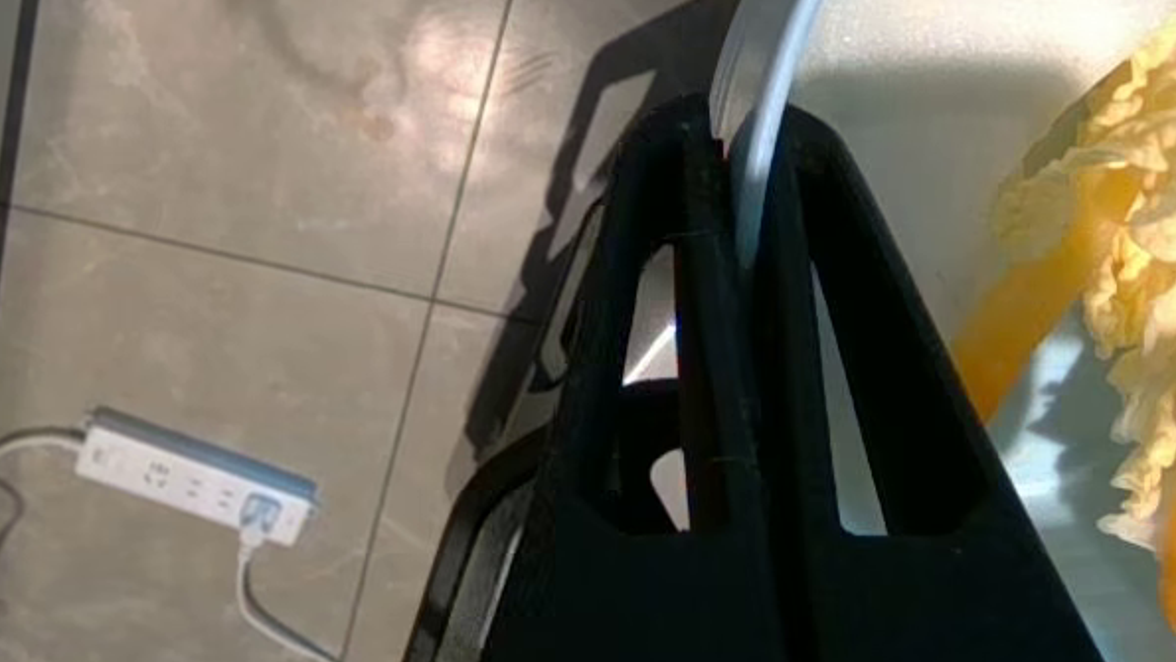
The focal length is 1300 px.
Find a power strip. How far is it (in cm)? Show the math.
Location: (139, 459)
Opposite edges: (86, 439), (306, 515)
Span in the image = sqrt((306 - 86)**2 + (515 - 439)**2) = 233 px
Real span ~ 21.2 cm
Depth = focal length * real span / span in the image = 1300 * 21.2 / 233 = 118.3 cm
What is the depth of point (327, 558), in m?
1.280
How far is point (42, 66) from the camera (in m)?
1.081
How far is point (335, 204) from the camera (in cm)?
114.6
